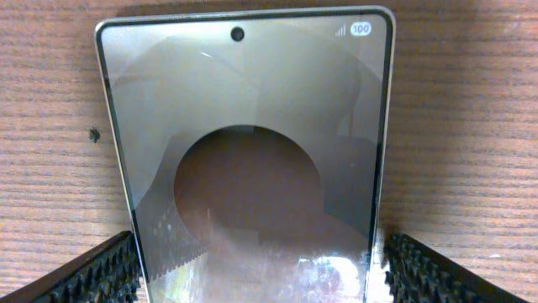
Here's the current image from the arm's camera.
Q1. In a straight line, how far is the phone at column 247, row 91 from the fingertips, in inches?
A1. 2.1 in

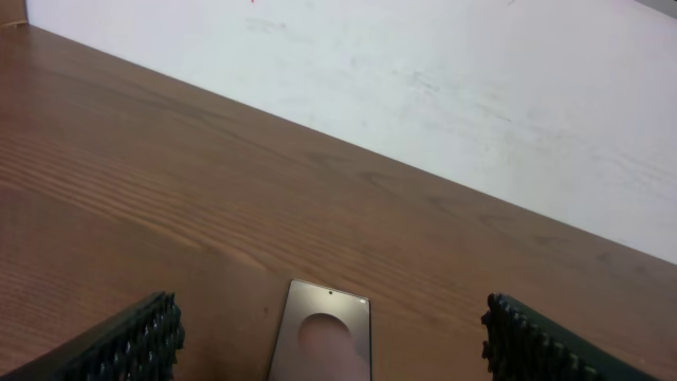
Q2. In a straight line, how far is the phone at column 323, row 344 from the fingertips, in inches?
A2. 7.8 in

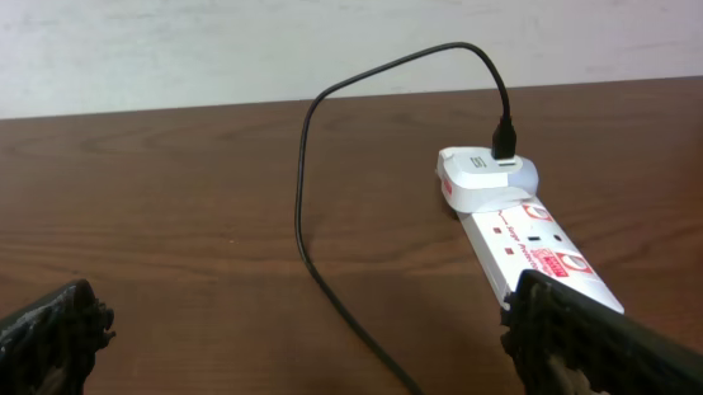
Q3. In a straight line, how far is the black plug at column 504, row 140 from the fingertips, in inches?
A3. 11.4 in

